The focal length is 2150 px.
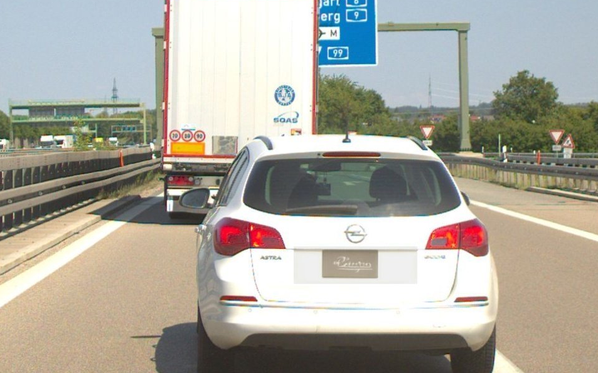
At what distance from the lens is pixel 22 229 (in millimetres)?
29938

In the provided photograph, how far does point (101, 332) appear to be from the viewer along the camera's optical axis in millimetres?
15992

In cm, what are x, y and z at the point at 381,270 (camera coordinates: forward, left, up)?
(1144, -44, -45)

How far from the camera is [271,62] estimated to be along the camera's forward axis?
34.3 m

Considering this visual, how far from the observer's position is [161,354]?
1446 cm

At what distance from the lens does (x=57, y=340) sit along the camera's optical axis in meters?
15.3

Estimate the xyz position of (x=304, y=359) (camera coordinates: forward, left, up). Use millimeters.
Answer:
(11396, -29, -910)

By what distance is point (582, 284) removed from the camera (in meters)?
21.7

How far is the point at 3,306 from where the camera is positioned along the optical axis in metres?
18.3

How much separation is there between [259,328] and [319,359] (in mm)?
358

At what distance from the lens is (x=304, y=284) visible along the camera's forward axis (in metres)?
11.4

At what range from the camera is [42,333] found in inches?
626

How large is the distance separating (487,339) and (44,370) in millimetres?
3303

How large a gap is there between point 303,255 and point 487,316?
3.34 ft

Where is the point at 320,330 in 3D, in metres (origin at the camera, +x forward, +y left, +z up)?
(11.36, -0.12, -0.76)

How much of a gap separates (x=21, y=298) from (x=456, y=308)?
27.3 feet

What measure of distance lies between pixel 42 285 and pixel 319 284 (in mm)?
9688

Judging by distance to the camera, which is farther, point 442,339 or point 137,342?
point 137,342

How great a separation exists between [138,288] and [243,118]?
46.7 ft
